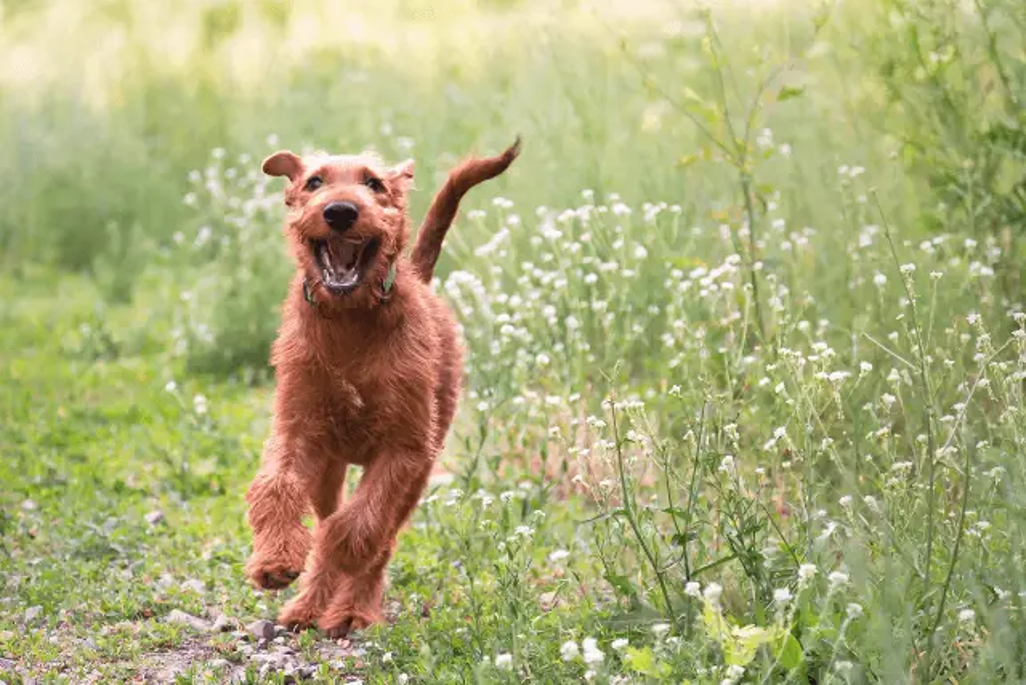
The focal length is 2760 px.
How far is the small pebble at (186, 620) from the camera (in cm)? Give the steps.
Opposite edges: (168, 614), (211, 628)
True size ~ 14.0 cm
Apparent size = sqrt((211 - 168)**2 + (628 - 614)**2) = 45 px
Depth = focal length * true size / apparent size = 2760 * 14.0 / 45 = 858.7 cm
